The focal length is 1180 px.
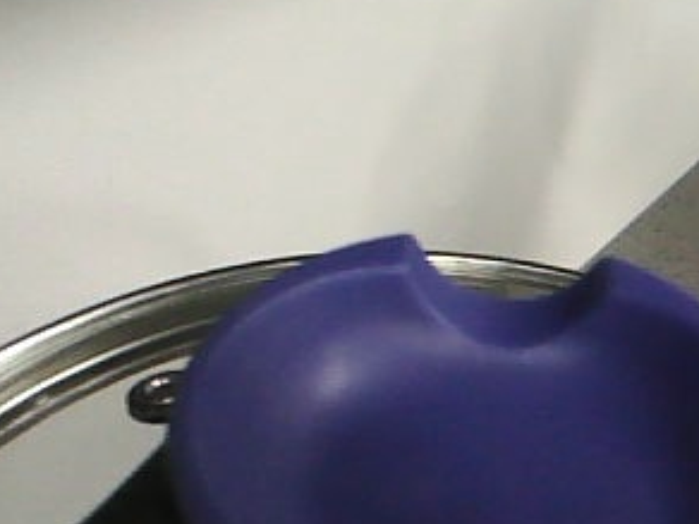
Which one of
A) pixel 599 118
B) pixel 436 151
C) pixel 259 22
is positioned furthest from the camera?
pixel 599 118

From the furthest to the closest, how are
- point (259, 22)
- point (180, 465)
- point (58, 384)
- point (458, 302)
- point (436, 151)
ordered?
point (436, 151), point (259, 22), point (58, 384), point (458, 302), point (180, 465)

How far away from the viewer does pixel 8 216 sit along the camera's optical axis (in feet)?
1.077

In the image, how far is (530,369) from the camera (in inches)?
4.76

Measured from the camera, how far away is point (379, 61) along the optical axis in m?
0.431

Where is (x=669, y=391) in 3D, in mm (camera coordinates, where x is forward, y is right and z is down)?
(115, 32, 13)

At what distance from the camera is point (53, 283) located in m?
0.349

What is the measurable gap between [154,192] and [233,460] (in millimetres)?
266

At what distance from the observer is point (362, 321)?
0.122 meters

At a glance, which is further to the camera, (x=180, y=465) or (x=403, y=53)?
(x=403, y=53)

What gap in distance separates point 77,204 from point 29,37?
0.052 meters

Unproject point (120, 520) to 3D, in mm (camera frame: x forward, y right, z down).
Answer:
(96, -17, 20)

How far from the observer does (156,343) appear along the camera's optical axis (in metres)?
0.192

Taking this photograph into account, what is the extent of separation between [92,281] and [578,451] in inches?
10.41

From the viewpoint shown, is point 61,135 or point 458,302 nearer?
point 458,302

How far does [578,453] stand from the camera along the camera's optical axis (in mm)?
113

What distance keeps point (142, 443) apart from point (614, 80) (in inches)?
12.52

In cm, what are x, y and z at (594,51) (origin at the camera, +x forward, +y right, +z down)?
(56.2, 11.9, -10.3)

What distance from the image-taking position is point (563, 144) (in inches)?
22.48

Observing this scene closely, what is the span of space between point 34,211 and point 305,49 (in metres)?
0.109

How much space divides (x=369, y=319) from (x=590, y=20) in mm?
454

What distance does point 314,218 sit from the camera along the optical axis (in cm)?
43.4

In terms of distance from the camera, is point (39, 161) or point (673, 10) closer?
point (39, 161)
